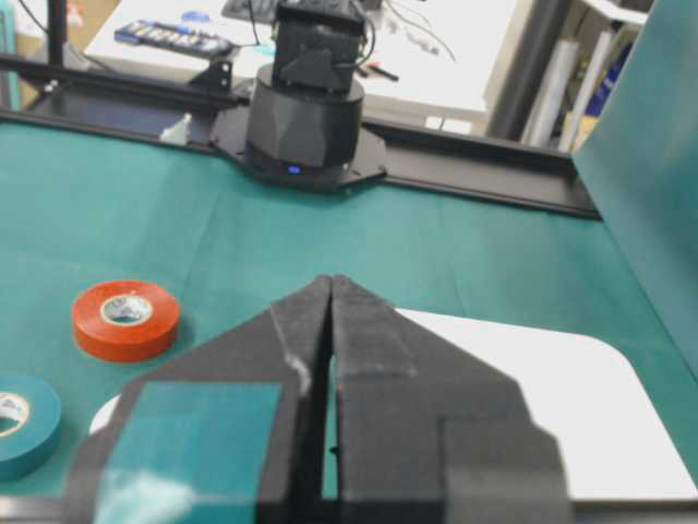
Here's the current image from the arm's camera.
What's the depth of point x=461, y=438 in this frame? Use a full sentence.

Seen from the camera, point x=461, y=438 lies at a depth of 7.9 cm.

Say the depth of point x=695, y=453. Use a full sentence.

From the viewpoint of this photo, point x=695, y=453 is 53.8 cm away.

Estimate the distance from the camera to point x=339, y=329. Use a full sentence.

The distance between the lens and point x=339, y=329 is 11.7 cm.

How much distance lies between point x=339, y=329 and point x=575, y=476, point to point? Use a full sentence.

A string stretched from point x=339, y=329 to point x=575, y=476 would measure 40.5 cm.

Is point x=575, y=476 nearer to the point the photo was taken from than point x=283, y=386?

no

From the camera, how far is point x=452, y=370? Use a full sentence.

Judging by eye, point x=452, y=370 is 9.4 cm from the camera.

How much is the distance from point x=283, y=386 to point x=461, y=438? Use a full sentence.

The 3D distance between point x=283, y=386 and point x=461, y=438 comes to 2.4 cm.

Find the depth of point x=32, y=342. Use a full sentence.

Point x=32, y=342 has a depth from the camera of 49.8 cm.

